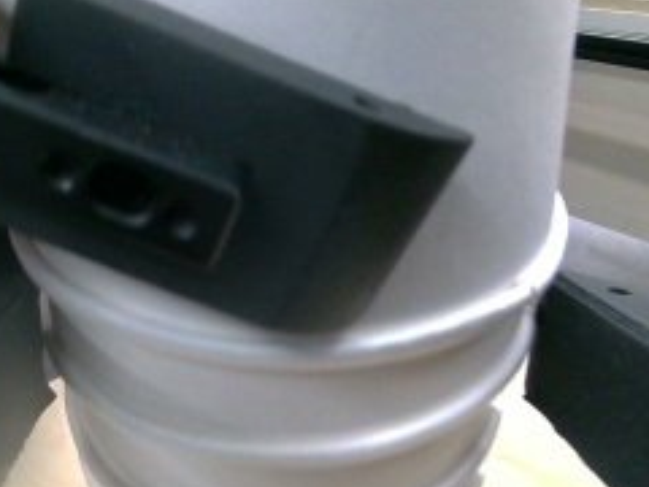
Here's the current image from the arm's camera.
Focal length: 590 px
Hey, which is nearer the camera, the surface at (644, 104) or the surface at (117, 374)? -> The surface at (117, 374).
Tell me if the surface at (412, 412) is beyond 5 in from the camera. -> No.
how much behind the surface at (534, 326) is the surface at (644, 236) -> 51.7 in.
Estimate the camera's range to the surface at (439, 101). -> 2.2 in.
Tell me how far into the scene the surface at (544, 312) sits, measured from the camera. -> 3.6 in.
